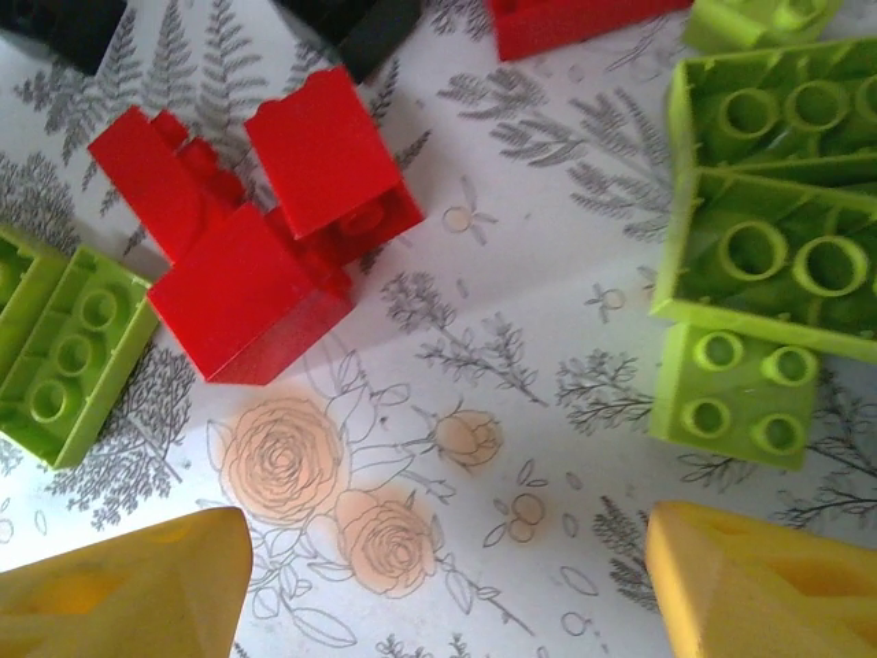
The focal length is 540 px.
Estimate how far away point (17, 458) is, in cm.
17.8
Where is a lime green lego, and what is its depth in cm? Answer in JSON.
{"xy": [735, 396], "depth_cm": 12.6}
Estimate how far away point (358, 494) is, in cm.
15.8
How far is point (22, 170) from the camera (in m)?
0.192
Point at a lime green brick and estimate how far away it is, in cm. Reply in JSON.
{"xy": [74, 363], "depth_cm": 17.0}
